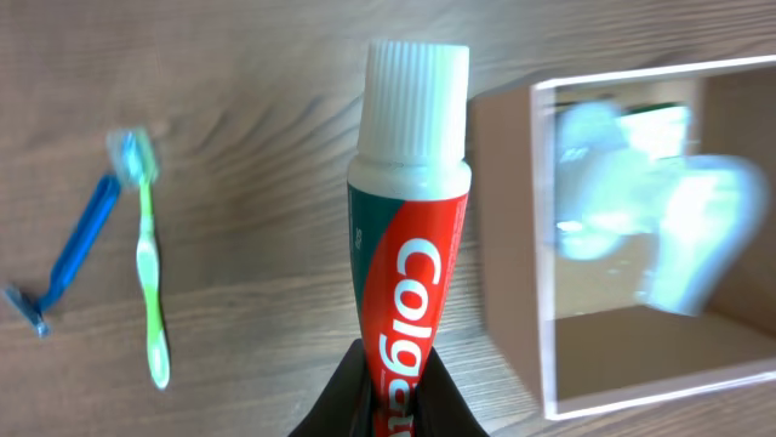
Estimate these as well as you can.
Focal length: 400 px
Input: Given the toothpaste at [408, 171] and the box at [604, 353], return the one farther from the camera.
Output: The box
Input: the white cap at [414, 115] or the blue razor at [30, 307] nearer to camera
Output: The white cap
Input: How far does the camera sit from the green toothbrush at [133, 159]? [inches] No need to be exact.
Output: 10 inches
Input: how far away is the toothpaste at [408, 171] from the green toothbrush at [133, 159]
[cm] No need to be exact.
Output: 27 centimeters
